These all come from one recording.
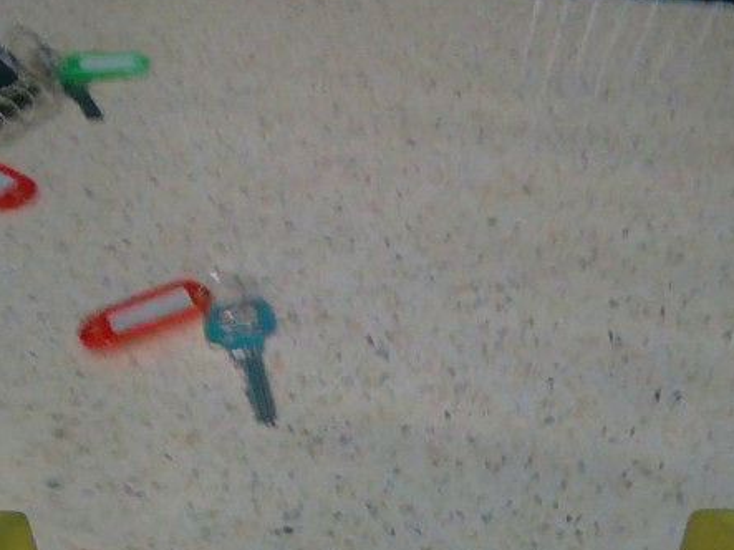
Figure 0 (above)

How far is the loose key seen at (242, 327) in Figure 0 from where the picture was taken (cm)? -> It's 23.2 centimetres away.
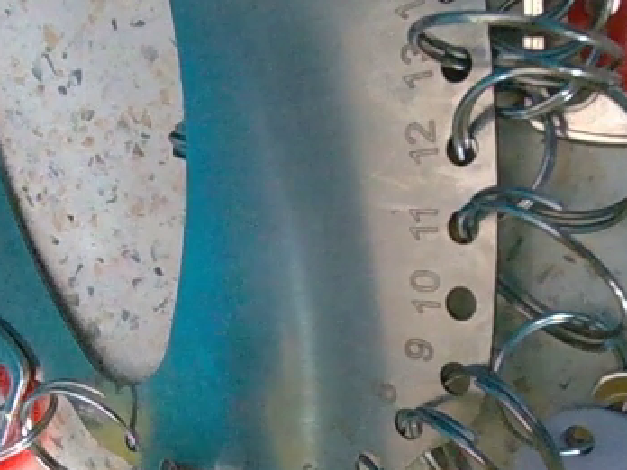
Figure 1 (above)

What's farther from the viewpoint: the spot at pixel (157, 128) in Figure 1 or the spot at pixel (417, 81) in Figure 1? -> The spot at pixel (157, 128) in Figure 1 sits farther back.
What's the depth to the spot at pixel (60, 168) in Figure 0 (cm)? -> The spot at pixel (60, 168) in Figure 0 sits about 28.9 centimetres away.
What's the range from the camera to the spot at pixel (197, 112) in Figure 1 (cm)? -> Estimated at 11.5 centimetres.
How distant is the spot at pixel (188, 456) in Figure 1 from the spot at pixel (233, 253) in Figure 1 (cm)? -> Somewhere around 3.8 centimetres.
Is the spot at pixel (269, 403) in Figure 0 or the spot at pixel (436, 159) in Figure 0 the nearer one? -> The spot at pixel (269, 403) in Figure 0 is closest.
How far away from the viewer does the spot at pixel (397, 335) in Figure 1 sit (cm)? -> It's roughly 10.0 centimetres from the lens.
